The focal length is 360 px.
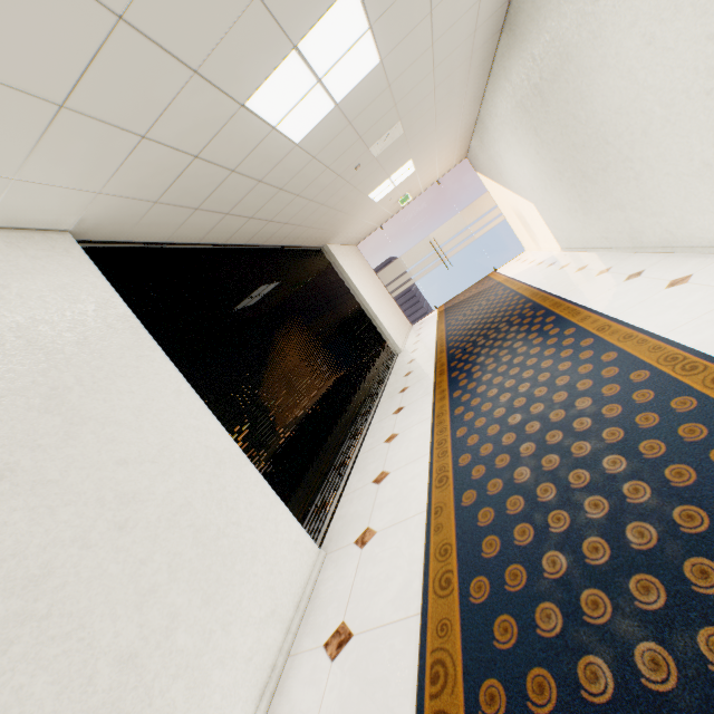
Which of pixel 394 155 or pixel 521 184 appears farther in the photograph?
pixel 521 184

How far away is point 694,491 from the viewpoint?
1449mm

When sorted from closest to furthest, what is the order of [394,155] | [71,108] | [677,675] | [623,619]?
[677,675]
[623,619]
[71,108]
[394,155]

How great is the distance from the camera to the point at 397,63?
326cm

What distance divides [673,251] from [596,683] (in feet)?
13.4

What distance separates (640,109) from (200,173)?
3570 mm

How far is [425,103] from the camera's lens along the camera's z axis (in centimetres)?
451

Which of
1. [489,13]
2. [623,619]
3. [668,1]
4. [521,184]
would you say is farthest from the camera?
[521,184]

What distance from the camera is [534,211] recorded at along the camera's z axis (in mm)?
7035

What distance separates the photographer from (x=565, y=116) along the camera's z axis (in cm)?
396

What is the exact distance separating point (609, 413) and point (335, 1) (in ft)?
9.90

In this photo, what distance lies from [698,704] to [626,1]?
373 cm

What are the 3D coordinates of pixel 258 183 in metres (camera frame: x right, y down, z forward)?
(-0.99, -1.74, 3.59)

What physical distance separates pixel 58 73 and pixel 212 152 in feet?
3.93

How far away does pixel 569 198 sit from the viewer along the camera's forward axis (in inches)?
203

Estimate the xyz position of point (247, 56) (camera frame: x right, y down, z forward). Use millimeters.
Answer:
(-656, -1795, 2131)

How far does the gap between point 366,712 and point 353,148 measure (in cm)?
492

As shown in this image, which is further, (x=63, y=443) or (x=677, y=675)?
(x=63, y=443)

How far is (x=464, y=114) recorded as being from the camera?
19.7 ft

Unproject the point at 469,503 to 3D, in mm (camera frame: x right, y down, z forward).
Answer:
(705, 922, 2244)

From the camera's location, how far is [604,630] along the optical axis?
4.05 feet

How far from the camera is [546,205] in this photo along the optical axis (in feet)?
20.5

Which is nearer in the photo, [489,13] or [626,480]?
[626,480]
